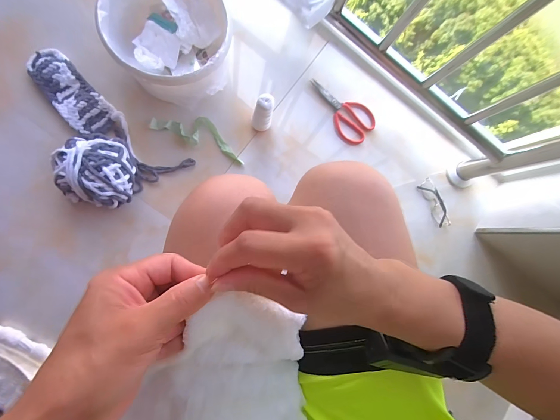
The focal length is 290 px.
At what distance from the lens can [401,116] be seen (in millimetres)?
758

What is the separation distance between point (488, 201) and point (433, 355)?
76.2cm

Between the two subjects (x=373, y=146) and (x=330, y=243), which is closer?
(x=330, y=243)

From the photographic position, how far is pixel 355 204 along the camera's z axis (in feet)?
0.899

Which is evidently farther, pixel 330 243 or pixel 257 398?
pixel 257 398

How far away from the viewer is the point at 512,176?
71.4 centimetres

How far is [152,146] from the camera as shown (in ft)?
2.081

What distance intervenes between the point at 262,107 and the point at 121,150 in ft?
0.954

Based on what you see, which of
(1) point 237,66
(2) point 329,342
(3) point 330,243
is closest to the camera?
(3) point 330,243

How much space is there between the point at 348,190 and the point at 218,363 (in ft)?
0.619

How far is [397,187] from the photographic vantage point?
741 millimetres

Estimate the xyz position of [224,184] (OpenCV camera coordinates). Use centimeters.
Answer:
(-5.1, -2.3, 26.5)

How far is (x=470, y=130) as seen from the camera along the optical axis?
0.599 metres

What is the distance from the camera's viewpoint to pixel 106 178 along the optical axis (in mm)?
543

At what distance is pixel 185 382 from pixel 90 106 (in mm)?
597

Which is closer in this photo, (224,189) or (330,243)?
(330,243)

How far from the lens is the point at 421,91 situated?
0.594m

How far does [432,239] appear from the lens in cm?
74.1

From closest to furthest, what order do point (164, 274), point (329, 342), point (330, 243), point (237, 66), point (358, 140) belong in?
1. point (330, 243)
2. point (164, 274)
3. point (329, 342)
4. point (358, 140)
5. point (237, 66)

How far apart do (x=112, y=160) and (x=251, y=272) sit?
0.490 m

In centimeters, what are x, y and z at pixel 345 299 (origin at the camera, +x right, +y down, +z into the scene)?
(4.0, 5.5, 17.8)

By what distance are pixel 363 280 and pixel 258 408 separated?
6.32 inches

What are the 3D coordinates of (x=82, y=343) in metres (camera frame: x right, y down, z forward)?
(-0.105, 0.071, 0.154)
